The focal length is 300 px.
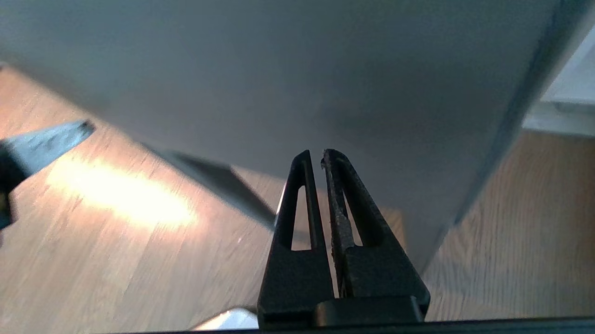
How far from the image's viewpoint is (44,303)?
3.362 ft

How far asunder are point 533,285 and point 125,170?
1.287m

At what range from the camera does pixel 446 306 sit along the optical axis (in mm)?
658

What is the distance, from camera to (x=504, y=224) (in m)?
0.681

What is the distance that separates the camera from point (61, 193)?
47.51 inches

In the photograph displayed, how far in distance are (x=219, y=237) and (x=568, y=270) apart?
846 mm

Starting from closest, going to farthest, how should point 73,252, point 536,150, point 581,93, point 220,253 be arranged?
point 581,93, point 536,150, point 220,253, point 73,252

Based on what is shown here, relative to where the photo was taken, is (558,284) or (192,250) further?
(192,250)

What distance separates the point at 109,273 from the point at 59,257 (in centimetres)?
26.7

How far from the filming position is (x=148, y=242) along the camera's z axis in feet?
3.233

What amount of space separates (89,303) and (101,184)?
0.429 m

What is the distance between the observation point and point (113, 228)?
41.56 inches

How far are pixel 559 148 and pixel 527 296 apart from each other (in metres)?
0.352

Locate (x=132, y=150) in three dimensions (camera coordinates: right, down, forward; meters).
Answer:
(-0.646, -0.069, 1.158)

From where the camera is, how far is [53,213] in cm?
117.9

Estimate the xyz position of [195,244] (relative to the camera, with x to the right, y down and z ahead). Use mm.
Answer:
(-322, 236, 924)

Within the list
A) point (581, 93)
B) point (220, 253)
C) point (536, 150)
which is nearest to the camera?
point (581, 93)

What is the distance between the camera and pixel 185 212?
3.222 feet

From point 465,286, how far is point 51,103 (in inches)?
73.96

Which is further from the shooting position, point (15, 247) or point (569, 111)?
point (15, 247)

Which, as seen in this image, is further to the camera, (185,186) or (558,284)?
(185,186)

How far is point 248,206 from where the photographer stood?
0.619 meters

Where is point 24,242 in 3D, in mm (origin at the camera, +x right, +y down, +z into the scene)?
(-1083, 295, 1171)
